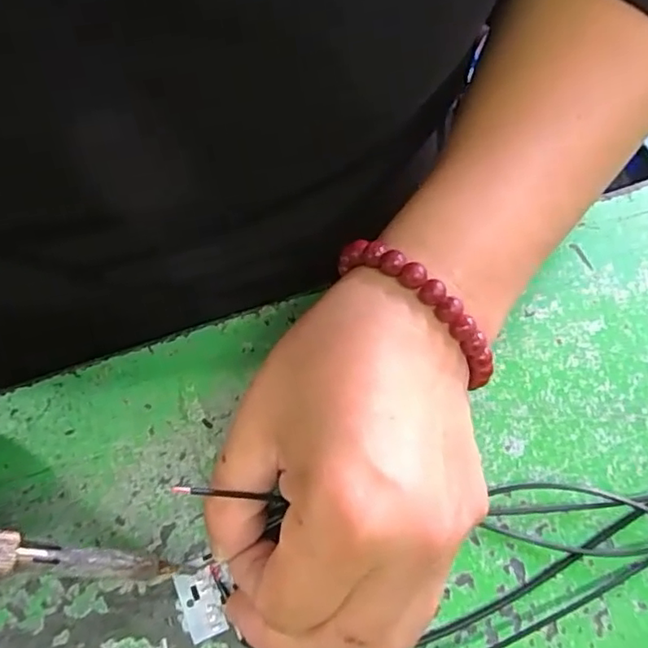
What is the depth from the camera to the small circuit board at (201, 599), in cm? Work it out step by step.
Edge pixels: (202, 568), (201, 643)
Real span parallel to the image plane ≈ 2.5 cm
Span in pixels = √((202 − 201)² + (643 − 568)²) = 75 px
Focal length ≈ 600 px
Distance = focal length × real span / span in pixels = 600 × 2.5 / 75 = 20.0 cm
